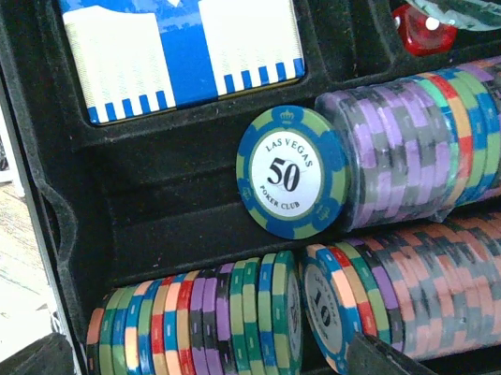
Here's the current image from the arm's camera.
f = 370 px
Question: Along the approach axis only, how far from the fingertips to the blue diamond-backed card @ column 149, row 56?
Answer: 4 cm

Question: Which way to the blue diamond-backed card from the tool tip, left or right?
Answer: left

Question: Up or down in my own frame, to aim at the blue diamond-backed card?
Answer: up

